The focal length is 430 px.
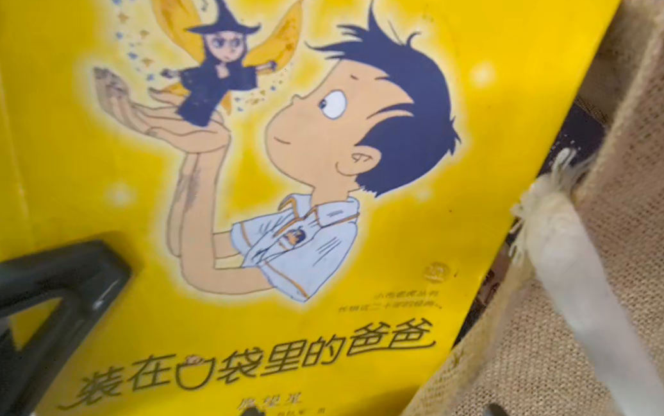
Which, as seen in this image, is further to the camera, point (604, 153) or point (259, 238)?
point (259, 238)

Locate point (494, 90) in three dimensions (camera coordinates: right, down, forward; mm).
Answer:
(48, -33, 122)

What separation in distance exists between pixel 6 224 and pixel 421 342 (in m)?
0.136

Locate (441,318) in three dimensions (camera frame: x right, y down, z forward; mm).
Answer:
(43, 40, 168)

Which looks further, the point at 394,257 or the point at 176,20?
the point at 394,257

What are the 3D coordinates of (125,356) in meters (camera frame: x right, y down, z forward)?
(-0.061, 0.041, 0.140)

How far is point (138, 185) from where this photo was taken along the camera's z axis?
11.4 cm

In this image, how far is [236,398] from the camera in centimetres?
16.3

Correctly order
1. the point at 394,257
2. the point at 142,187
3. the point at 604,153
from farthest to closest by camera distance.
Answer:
the point at 394,257 → the point at 142,187 → the point at 604,153

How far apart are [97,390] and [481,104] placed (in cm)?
14.3

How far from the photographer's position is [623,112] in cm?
9.1

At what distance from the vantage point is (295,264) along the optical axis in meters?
0.137

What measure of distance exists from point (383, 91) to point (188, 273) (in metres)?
0.074

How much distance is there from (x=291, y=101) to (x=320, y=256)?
0.048 m

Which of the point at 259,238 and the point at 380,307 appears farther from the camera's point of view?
the point at 380,307

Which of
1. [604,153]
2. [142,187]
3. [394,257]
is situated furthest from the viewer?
[394,257]

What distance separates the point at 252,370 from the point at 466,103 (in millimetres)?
111

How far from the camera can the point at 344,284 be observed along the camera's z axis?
148 millimetres

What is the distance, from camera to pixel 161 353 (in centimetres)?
14.3

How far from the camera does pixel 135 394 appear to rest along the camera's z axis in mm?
149

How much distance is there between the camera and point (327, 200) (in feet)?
0.421

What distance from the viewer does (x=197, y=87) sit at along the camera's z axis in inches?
4.17
